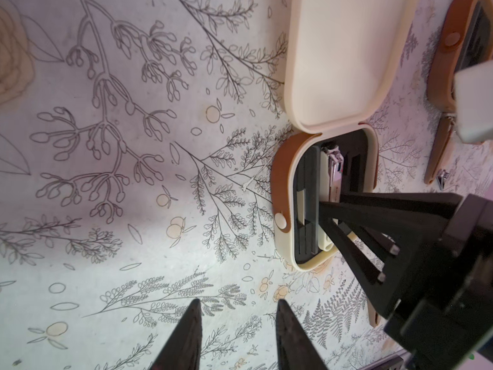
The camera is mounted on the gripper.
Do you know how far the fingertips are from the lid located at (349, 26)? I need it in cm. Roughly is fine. 17
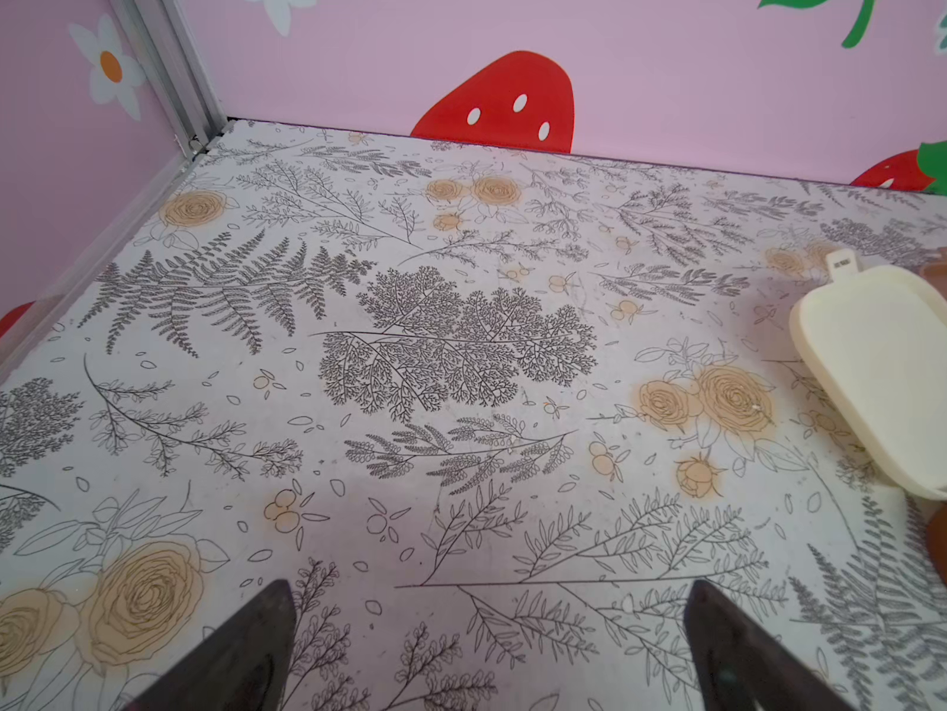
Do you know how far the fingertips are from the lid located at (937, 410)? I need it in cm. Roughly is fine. 25
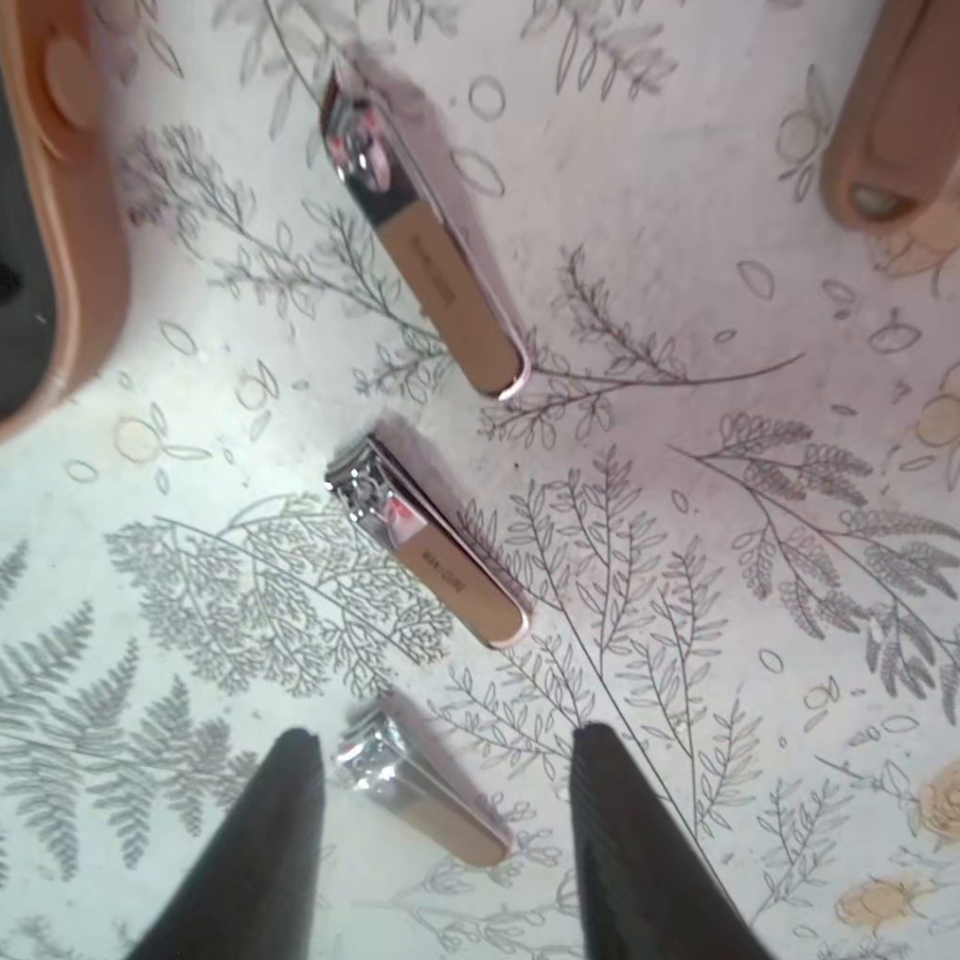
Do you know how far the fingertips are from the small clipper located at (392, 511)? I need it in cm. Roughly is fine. 5
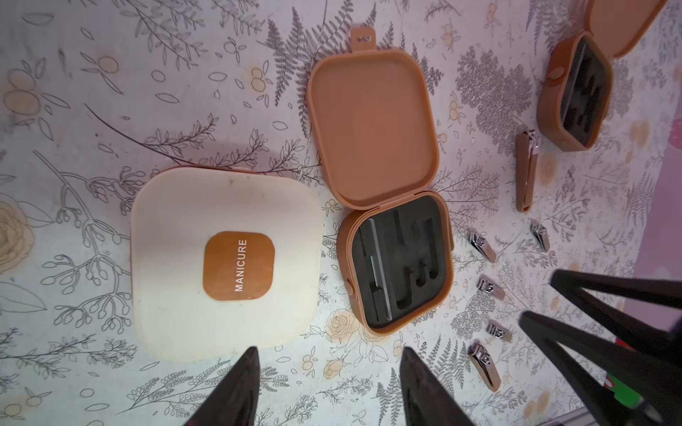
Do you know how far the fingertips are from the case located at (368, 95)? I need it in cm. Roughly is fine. 17
